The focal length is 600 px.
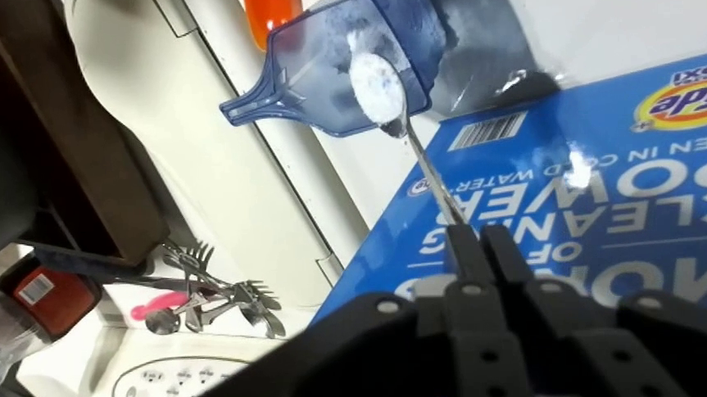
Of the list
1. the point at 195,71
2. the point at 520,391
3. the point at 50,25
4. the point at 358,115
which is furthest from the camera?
the point at 50,25

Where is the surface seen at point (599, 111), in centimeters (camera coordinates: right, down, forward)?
(11.4, -4.0, 27.5)

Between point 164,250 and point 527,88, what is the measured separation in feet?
1.40

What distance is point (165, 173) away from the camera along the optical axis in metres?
0.54

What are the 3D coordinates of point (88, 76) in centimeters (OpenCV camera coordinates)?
(-20.2, -9.3, 46.4)

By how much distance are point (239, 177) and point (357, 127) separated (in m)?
0.19

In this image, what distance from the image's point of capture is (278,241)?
507 millimetres

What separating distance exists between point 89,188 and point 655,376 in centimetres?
48.4

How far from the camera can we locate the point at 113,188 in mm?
520

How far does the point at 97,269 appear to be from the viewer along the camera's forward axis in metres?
0.68

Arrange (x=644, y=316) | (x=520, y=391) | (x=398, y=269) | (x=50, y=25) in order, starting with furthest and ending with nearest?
(x=50, y=25), (x=398, y=269), (x=644, y=316), (x=520, y=391)

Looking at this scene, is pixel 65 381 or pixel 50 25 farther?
pixel 65 381

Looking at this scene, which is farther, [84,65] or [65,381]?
[65,381]

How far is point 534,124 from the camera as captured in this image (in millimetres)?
298

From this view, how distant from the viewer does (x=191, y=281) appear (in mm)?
628

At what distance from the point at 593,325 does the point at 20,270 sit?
72.3 cm

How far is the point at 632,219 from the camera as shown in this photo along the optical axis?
200 mm

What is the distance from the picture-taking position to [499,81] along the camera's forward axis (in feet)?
1.09

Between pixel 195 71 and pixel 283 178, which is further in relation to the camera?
pixel 283 178

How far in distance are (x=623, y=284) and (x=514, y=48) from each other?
0.18 m

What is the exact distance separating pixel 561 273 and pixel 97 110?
0.43m

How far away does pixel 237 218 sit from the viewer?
51.2 cm

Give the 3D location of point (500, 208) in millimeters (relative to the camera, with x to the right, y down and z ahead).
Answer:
(61, 4, 247)
